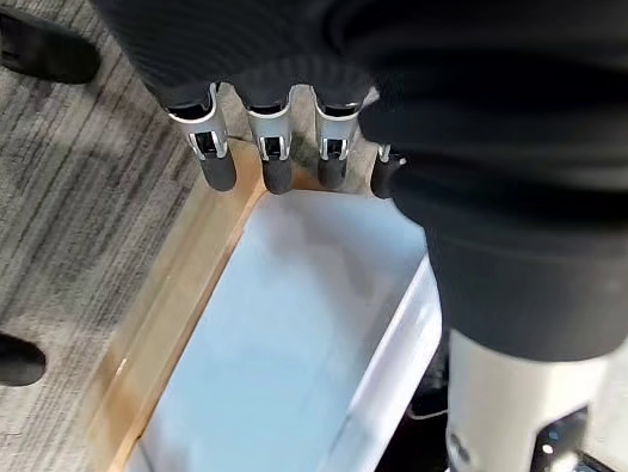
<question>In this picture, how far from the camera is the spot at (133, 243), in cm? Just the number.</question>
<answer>59</answer>
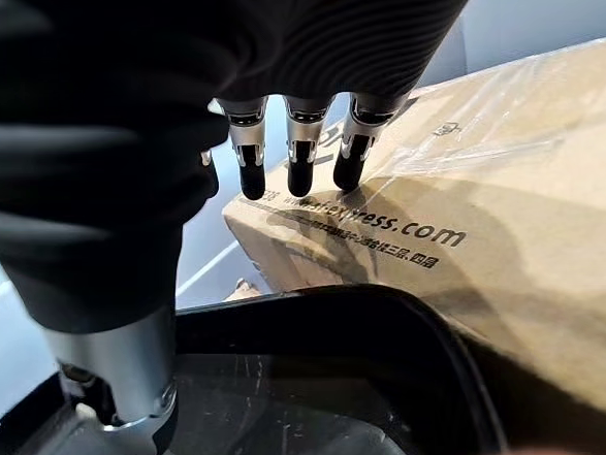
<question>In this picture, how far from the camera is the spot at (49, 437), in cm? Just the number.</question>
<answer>20</answer>
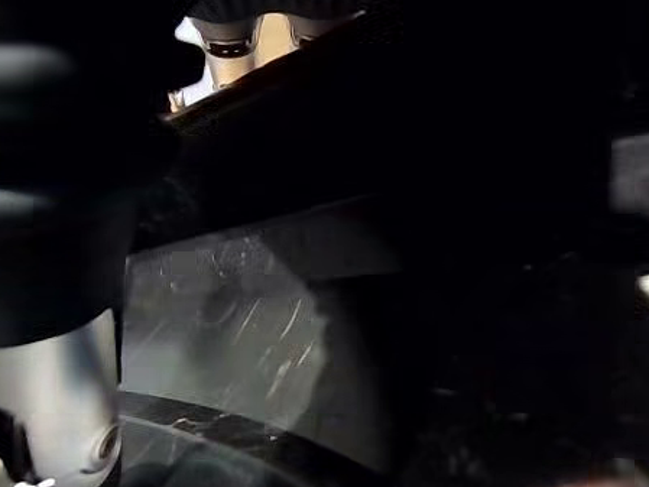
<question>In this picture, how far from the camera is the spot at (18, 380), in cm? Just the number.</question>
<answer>7</answer>
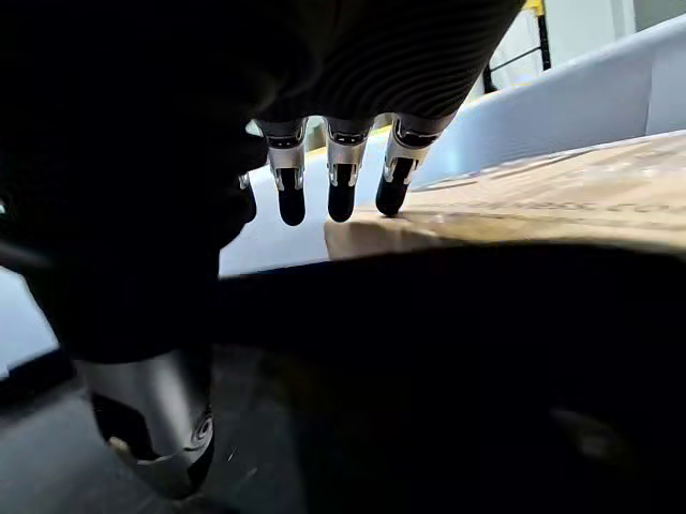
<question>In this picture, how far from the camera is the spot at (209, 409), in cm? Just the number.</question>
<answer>8</answer>
